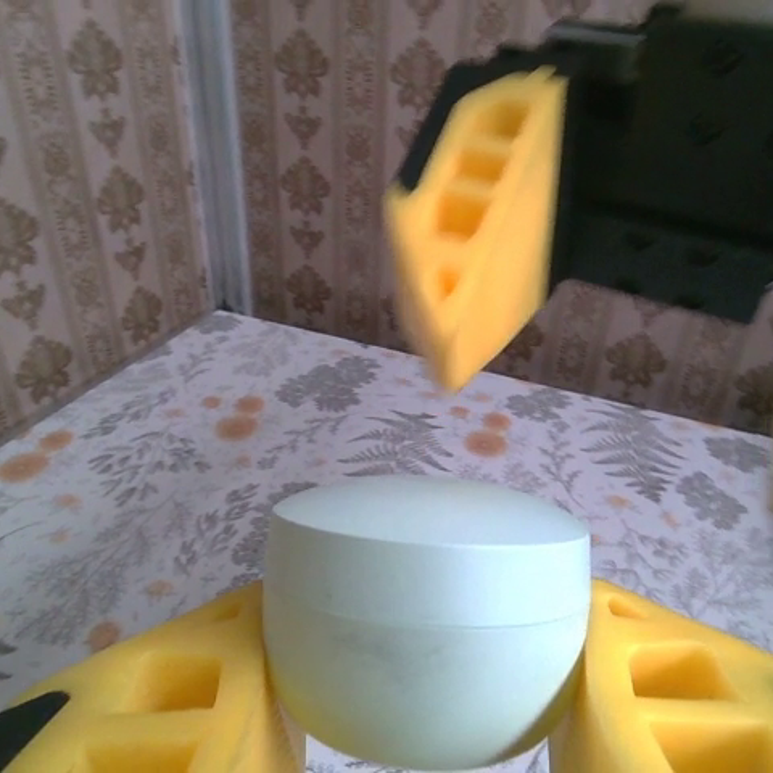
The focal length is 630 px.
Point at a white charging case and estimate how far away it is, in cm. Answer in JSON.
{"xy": [425, 599], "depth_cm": 5.9}
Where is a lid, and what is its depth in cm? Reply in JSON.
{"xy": [385, 548], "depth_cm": 6.0}
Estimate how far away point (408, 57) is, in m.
0.650
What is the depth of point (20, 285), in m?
0.584
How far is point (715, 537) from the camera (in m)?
0.507
